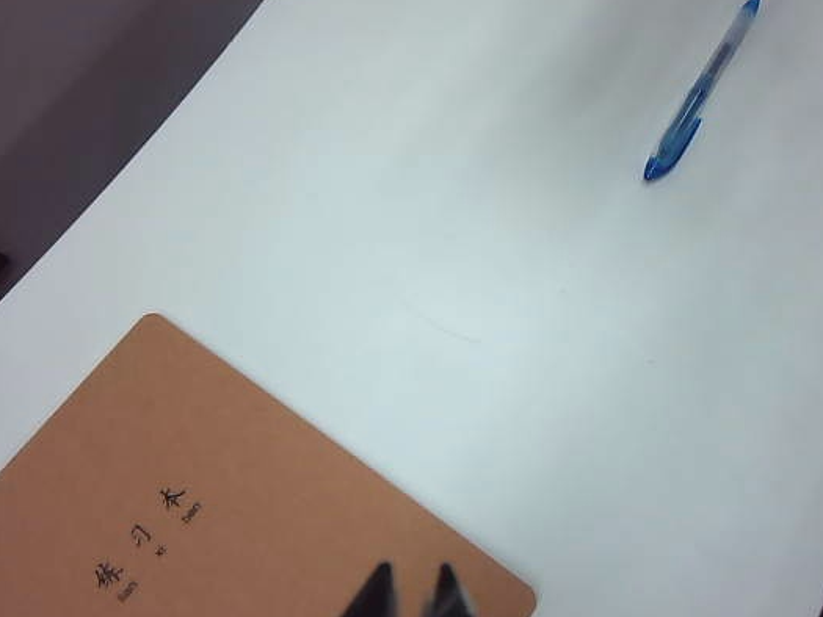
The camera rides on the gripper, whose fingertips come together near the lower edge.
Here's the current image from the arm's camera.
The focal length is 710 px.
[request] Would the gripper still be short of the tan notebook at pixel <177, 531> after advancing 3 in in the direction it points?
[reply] Yes
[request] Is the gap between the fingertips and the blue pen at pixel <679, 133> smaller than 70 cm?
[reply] Yes
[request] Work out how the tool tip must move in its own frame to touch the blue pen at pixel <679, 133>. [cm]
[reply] Right: 11.9 cm, down: 3.1 cm and forward: 34.0 cm
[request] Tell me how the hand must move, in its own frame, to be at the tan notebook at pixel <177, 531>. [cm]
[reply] Left: 13.8 cm, down: 18.1 cm and forward: 18.2 cm
